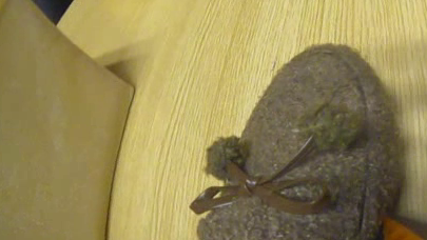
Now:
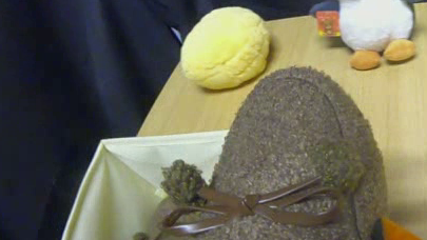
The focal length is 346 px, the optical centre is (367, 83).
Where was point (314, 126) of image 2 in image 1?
moved
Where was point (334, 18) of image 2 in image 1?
out of view
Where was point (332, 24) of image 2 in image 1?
out of view
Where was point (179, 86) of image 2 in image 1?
out of view
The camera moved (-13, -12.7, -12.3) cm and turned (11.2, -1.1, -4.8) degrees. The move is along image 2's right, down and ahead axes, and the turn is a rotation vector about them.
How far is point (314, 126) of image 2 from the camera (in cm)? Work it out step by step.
Match in image 1: it moved, so can't triangulate
Depth ≈ 14.9 cm
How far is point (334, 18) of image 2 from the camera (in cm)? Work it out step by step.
Match in image 1: out of view, so can't triangulate
Depth ≈ 55.9 cm
